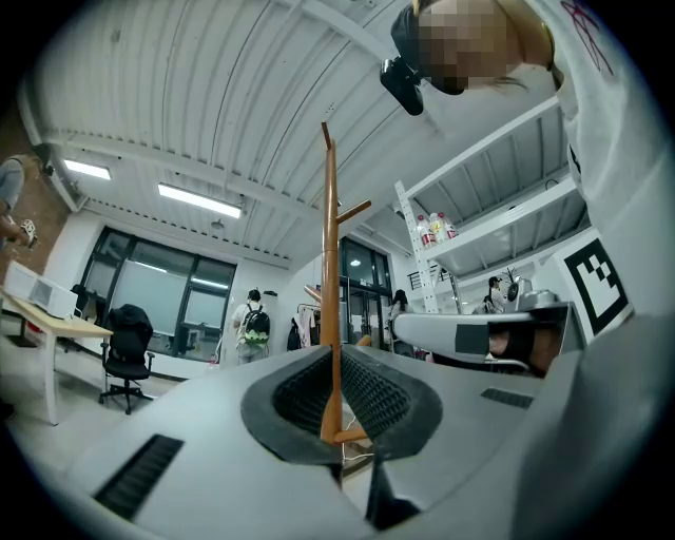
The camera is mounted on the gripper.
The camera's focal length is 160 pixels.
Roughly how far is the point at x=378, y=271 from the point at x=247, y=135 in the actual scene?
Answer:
586 cm
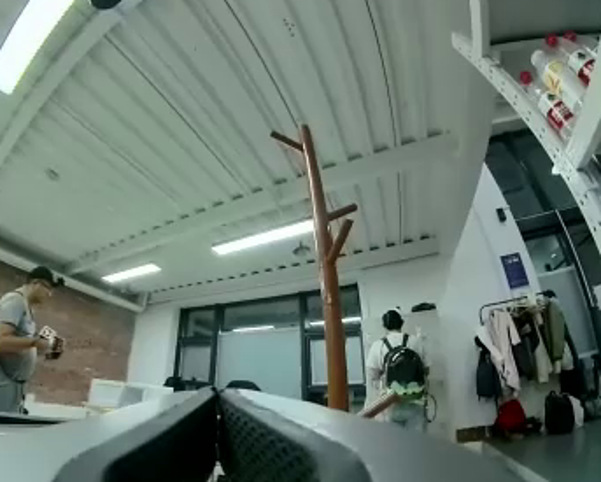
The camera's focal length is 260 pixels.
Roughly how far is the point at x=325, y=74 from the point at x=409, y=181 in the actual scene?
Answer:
148 cm
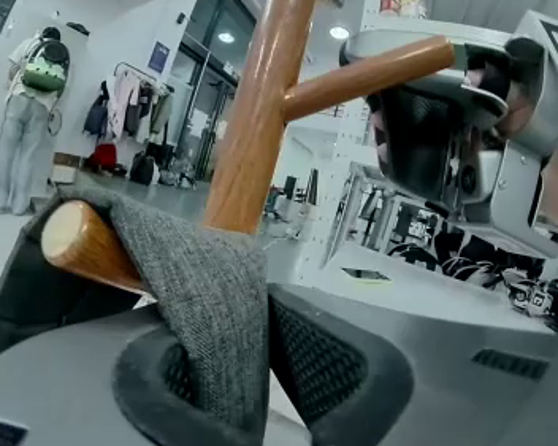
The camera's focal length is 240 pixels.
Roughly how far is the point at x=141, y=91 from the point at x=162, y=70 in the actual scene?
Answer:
69 cm
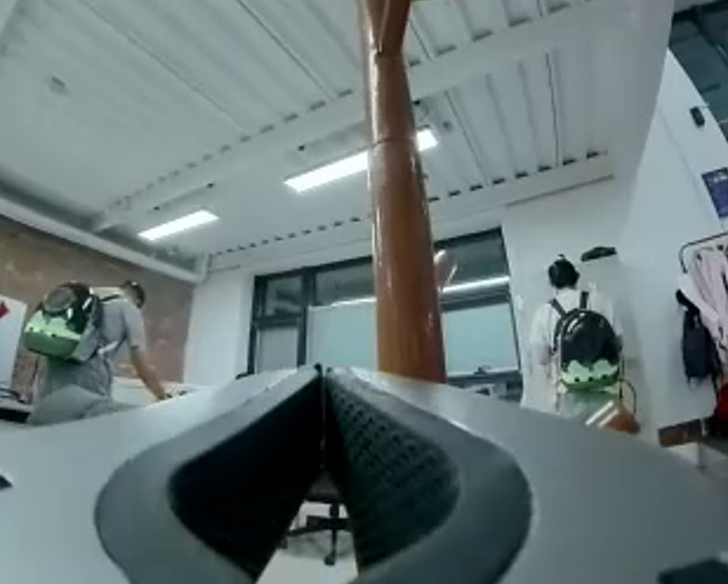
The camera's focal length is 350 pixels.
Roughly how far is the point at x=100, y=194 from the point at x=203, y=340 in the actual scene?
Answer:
251 cm
